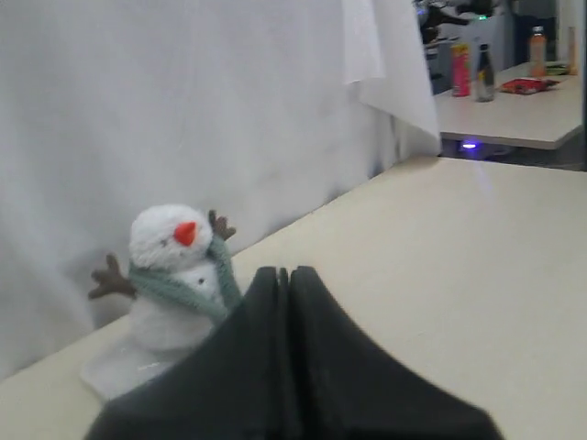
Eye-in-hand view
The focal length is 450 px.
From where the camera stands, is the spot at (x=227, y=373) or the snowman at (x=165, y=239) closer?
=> The spot at (x=227, y=373).
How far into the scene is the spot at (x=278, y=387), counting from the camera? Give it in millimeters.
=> 64 mm.
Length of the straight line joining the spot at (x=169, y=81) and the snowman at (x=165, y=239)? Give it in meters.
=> 0.276 m.
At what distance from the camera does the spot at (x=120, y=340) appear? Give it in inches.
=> 25.3 in.
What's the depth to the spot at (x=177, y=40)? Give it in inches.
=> 27.7 in.
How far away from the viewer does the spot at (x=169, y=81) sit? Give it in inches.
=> 27.8 in.
